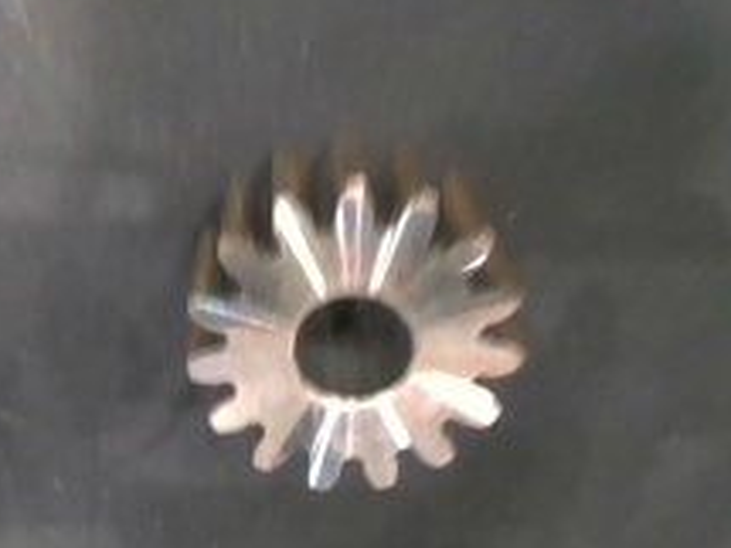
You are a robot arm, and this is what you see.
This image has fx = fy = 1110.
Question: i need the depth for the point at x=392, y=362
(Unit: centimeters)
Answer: Roughly 14.4cm

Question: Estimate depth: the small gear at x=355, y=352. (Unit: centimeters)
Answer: Roughly 14.5cm

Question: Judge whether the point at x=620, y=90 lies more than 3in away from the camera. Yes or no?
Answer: Yes

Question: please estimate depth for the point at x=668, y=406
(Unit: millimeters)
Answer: Roughly 175mm

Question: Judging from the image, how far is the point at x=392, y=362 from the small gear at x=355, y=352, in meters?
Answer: Roughly 0.005m

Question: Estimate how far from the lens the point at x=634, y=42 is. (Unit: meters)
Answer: Roughly 0.153m

